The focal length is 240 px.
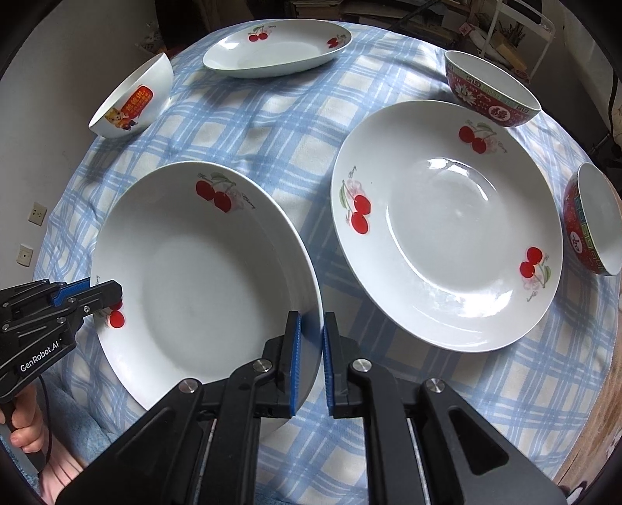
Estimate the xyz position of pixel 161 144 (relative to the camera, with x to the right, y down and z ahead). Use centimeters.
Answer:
(-15.3, -11.7, 19.3)

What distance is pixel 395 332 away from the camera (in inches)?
5.53

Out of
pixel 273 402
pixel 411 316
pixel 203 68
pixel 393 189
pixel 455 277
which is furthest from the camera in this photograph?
pixel 203 68

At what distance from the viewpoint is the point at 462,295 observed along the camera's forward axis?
0.454ft

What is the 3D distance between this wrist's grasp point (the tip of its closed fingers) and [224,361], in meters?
0.07

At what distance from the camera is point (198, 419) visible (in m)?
0.06

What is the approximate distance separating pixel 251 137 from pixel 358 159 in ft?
0.31

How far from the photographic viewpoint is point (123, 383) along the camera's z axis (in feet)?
0.41

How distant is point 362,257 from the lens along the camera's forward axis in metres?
0.14

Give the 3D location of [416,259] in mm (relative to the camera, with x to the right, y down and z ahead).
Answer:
(71, 1, 149)

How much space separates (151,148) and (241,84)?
12.0cm

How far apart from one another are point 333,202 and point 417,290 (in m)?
0.08

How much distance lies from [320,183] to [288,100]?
9.9 cm

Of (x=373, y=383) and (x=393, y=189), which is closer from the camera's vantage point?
(x=373, y=383)

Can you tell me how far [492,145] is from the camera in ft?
0.47

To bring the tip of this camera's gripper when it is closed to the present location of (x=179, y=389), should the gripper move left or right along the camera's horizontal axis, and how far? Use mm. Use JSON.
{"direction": "left", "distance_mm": 44}

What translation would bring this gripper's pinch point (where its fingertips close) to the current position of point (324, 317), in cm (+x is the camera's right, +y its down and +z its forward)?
(0.6, -0.8, -1.9)

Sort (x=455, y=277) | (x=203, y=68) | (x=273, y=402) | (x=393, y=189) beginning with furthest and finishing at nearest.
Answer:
(x=203, y=68)
(x=393, y=189)
(x=455, y=277)
(x=273, y=402)

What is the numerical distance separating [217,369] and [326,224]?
0.405 ft

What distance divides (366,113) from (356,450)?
0.26 meters

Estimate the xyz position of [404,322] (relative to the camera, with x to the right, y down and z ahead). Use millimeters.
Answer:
(49, 33, 115)

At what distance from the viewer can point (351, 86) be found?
0.18 meters

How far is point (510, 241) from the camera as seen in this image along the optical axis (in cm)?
14.1

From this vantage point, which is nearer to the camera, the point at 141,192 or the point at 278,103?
the point at 141,192

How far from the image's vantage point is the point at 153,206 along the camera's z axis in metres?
0.14

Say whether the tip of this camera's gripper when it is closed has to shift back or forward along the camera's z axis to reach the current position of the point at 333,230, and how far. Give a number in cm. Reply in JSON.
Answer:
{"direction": "forward", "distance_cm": 3.2}

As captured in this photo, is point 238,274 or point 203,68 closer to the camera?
point 238,274
